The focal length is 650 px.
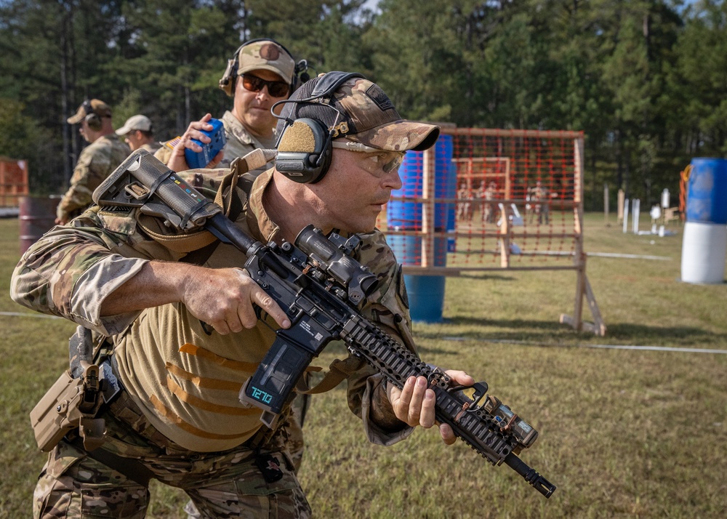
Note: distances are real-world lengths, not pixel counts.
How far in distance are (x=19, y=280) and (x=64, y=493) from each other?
2.64 feet

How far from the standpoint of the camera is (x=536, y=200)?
8.30 m

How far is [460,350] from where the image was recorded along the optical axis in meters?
7.53

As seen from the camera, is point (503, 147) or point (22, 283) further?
point (503, 147)

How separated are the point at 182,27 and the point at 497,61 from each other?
2516 centimetres

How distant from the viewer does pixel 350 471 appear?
14.5ft

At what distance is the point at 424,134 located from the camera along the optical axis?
79.9 inches

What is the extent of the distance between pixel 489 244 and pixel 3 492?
18061mm

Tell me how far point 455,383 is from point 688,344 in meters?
7.31

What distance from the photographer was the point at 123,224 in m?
2.16

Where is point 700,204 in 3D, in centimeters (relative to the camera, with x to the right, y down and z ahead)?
(690, -112, 1327)

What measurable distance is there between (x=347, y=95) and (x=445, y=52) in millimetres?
53897

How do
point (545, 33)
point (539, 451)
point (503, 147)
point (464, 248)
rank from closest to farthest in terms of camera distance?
point (539, 451), point (464, 248), point (503, 147), point (545, 33)

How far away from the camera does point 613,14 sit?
56938mm

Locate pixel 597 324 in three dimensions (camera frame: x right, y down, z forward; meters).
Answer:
(3.16, 0.88, 8.73)

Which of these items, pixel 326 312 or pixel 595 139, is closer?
pixel 326 312

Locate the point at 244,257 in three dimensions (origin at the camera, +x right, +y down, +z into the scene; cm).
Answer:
(-41, -1, 225)

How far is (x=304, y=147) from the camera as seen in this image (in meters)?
2.04

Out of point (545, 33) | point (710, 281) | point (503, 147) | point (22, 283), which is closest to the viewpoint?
point (22, 283)

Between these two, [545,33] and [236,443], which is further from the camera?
[545,33]

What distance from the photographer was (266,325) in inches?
85.0

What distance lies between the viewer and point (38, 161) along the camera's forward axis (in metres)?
47.6

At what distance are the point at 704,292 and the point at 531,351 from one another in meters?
6.33
